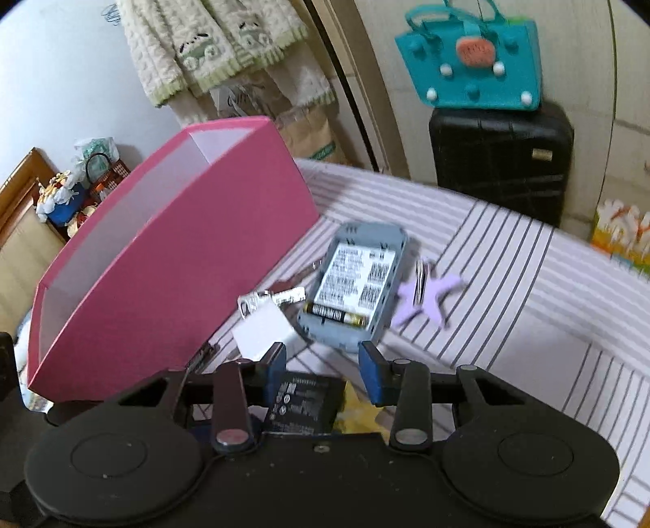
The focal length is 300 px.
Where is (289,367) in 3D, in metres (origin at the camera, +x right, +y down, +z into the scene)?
(-0.021, 0.059, 0.204)

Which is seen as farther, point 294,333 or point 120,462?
point 294,333

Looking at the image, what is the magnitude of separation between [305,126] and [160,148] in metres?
0.827

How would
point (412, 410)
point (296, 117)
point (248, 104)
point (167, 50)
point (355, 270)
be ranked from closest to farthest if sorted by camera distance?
point (412, 410) → point (355, 270) → point (167, 50) → point (296, 117) → point (248, 104)

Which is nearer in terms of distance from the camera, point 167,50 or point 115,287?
point 115,287

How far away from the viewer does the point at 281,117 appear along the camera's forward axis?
102.8 cm

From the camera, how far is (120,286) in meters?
0.173

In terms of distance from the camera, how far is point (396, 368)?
0.101m

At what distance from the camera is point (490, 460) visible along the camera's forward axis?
0.044 meters

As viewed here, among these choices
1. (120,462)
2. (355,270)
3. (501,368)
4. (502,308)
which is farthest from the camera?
(355,270)

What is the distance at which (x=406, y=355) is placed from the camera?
17.8 centimetres

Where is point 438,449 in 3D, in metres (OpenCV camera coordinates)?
(0.024, 0.034, 0.052)

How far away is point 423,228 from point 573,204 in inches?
33.95

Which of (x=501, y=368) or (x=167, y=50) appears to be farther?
(x=167, y=50)

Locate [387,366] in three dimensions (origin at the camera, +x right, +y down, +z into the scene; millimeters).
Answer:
(25, 31, 106)

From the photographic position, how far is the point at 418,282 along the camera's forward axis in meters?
0.192

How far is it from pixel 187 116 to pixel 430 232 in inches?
37.10

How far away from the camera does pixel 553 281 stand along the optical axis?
0.534 feet

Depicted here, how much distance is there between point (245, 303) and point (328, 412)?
0.125m

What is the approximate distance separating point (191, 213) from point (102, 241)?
0.720 feet

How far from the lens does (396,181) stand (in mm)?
279

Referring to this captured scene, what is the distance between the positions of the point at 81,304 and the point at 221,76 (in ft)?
2.901

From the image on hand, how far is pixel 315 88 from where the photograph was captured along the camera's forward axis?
1001 mm
